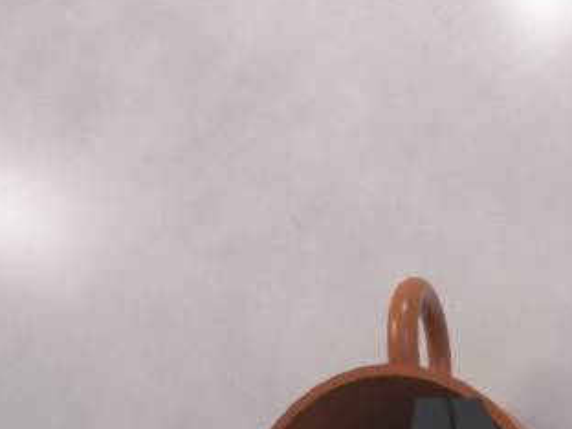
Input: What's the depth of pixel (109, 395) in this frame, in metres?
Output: 0.312 metres
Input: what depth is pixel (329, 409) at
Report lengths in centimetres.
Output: 16.2 centimetres
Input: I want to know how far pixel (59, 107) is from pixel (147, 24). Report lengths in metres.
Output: 0.084 metres
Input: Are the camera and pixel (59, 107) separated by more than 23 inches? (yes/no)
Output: no
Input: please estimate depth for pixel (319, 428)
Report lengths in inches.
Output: 6.6 inches
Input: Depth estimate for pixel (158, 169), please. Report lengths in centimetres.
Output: 36.1 centimetres
